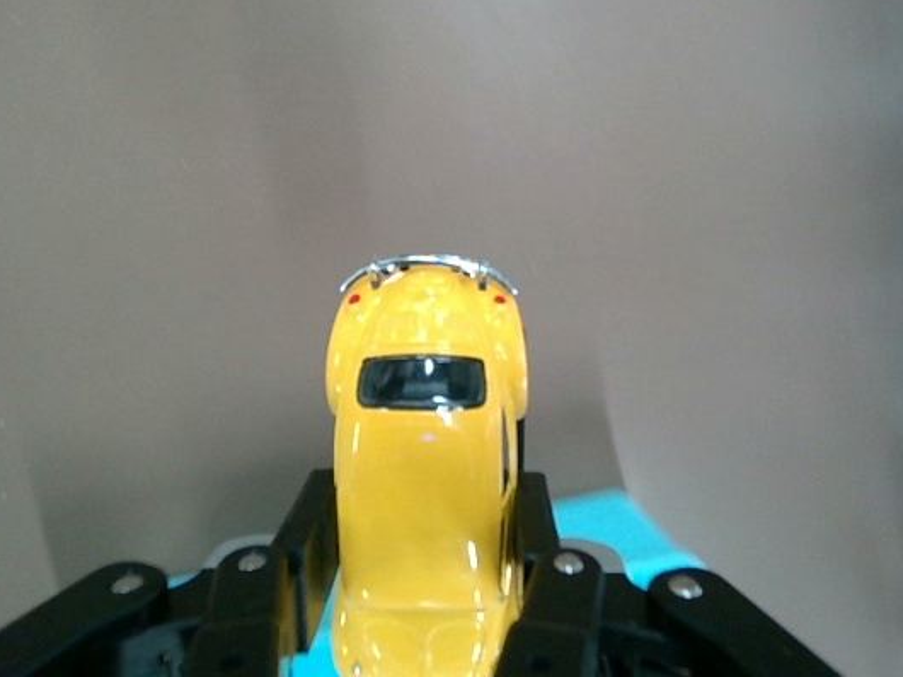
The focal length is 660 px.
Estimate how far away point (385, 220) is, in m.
0.38
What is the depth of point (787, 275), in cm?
38.9
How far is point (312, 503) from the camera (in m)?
0.14
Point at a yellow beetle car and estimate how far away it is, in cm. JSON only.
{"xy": [426, 357], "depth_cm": 13.7}
